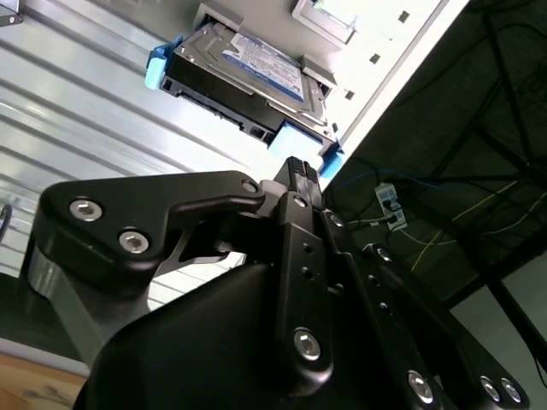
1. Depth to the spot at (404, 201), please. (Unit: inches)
53.7
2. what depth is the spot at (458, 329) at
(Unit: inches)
3.9
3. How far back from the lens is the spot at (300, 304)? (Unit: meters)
0.073
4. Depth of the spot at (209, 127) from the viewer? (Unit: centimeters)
35.9
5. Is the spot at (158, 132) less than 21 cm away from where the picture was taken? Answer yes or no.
No
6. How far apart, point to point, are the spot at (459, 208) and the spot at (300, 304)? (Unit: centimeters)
153.1
